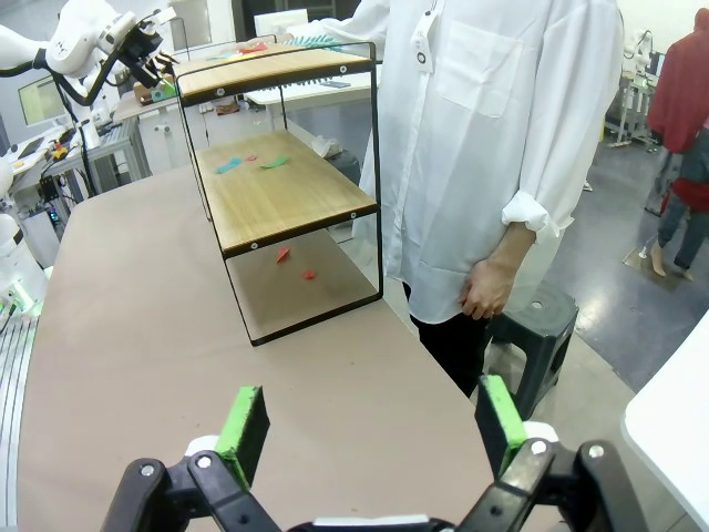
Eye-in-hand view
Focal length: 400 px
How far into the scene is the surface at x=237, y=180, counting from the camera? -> about 59.3 cm
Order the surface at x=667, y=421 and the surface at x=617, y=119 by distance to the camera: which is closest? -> the surface at x=667, y=421
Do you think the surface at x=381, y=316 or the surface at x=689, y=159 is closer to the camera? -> the surface at x=381, y=316
